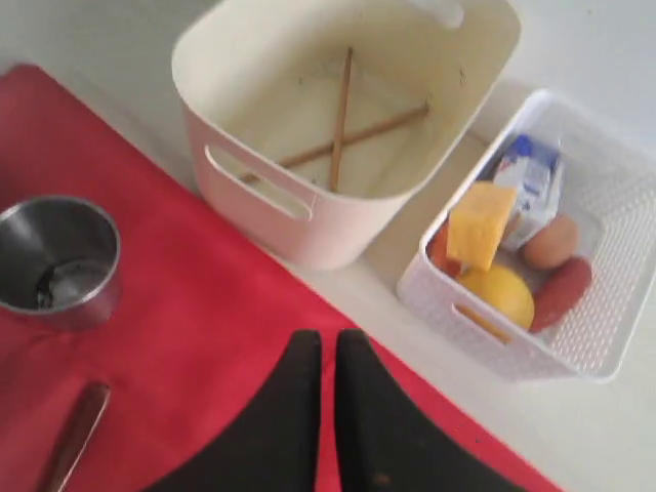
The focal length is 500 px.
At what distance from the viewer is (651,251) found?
0.379 m

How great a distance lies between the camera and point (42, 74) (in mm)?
434

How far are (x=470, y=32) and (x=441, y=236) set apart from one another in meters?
0.175

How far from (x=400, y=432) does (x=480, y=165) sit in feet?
1.081

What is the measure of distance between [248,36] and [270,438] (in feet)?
1.159

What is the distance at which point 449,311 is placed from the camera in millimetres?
365

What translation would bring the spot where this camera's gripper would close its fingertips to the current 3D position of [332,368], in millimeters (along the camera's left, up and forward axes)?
(-3, -70, 248)

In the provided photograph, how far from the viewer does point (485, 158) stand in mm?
382

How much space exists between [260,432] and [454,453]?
0.028m

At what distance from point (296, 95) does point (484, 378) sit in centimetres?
29.9

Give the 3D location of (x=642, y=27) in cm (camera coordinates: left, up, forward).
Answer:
(-22.0, 13.9, 35.5)

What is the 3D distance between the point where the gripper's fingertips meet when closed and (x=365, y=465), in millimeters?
53

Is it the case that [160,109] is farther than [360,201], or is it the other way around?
[160,109]

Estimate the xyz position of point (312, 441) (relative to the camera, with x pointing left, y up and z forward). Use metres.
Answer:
(0.002, -0.034, 0.079)

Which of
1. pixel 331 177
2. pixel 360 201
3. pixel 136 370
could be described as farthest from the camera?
pixel 331 177

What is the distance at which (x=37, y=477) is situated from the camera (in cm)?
31.0

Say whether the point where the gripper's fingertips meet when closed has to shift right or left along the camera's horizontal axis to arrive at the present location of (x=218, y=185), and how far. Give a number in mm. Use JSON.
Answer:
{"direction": "left", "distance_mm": 76}

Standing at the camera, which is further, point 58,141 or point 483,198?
point 58,141

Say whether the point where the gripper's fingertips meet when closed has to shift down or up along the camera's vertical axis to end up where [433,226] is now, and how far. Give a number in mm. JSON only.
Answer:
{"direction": "up", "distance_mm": 34}

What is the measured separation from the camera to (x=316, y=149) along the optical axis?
458 mm

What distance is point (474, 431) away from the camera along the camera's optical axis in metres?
0.366

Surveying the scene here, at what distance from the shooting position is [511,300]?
14.28 inches

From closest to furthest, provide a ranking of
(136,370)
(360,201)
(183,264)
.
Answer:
(360,201) → (136,370) → (183,264)

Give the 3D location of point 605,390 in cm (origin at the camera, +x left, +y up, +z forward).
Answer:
(-22.4, -13.2, 40.9)

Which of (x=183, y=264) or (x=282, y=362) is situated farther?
(x=183, y=264)

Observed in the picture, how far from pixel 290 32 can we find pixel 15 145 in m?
0.239

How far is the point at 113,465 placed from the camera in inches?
12.60
